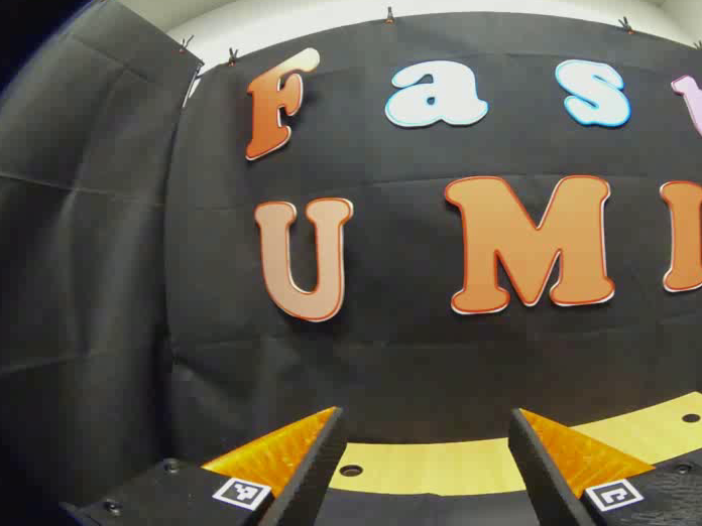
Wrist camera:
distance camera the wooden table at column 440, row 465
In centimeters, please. 61.6cm
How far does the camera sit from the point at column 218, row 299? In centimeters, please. 87.8cm
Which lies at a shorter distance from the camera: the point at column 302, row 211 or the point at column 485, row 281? The point at column 485, row 281
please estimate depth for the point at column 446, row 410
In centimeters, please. 71.3cm
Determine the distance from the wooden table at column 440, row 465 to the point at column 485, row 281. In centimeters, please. 52.4cm
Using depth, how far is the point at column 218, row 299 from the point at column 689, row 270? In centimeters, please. 124.8cm
